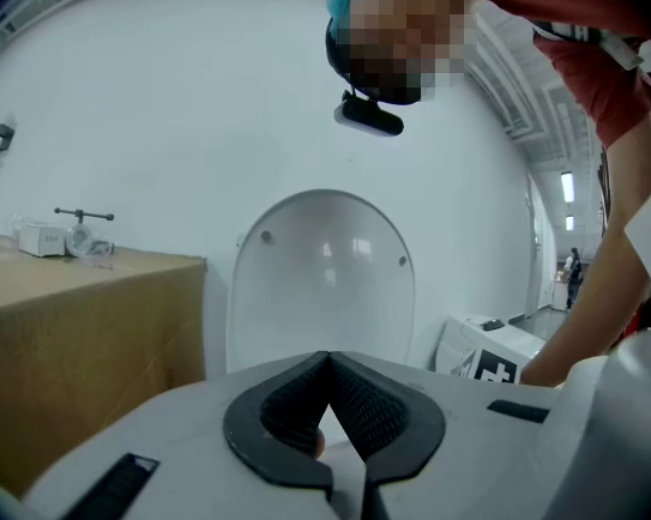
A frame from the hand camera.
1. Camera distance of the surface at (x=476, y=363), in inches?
roughly 20.0 in
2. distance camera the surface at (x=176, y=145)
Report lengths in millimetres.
roughly 368 mm
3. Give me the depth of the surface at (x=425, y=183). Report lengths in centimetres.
roughly 70.5 cm
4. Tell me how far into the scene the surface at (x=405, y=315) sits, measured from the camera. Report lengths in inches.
roughly 13.9 in
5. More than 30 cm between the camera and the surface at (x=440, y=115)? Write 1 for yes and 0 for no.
1
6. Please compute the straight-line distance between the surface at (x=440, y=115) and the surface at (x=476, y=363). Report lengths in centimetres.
roughly 126.7 cm
